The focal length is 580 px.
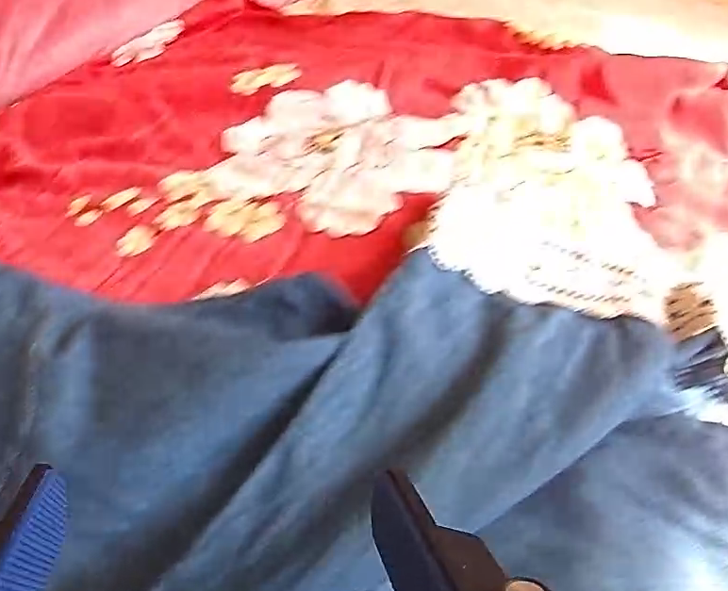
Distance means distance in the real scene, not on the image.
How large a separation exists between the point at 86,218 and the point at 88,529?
22.4 centimetres

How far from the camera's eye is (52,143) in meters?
0.403

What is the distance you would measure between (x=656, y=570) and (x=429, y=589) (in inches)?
5.03

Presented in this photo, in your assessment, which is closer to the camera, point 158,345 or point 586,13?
point 158,345

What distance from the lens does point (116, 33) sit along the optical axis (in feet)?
1.837

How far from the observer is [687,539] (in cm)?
16.8

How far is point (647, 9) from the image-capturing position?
0.775m

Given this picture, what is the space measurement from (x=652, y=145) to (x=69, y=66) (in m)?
0.569

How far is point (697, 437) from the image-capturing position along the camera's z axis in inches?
7.54

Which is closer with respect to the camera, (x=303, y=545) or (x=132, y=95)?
(x=303, y=545)

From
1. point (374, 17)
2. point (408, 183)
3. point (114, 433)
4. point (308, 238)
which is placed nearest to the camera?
point (114, 433)

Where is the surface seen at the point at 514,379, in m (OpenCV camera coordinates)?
(0.055, 0.029, 0.202)

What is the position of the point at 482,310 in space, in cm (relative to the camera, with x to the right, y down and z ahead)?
(5.0, 0.6, 23.8)

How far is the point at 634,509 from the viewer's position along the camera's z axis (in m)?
0.177

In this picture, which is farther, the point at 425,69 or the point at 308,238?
the point at 425,69

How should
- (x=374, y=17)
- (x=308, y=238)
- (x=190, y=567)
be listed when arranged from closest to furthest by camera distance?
(x=190, y=567) → (x=308, y=238) → (x=374, y=17)

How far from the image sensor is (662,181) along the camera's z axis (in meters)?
0.352

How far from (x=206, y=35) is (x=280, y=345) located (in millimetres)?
525

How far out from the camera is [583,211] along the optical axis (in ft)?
1.046

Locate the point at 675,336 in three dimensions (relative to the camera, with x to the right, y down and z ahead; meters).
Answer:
(0.145, 0.016, 0.238)

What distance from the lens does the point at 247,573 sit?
0.524 ft

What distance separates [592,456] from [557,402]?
0.93 inches

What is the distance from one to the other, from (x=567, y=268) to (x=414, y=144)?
5.22 inches
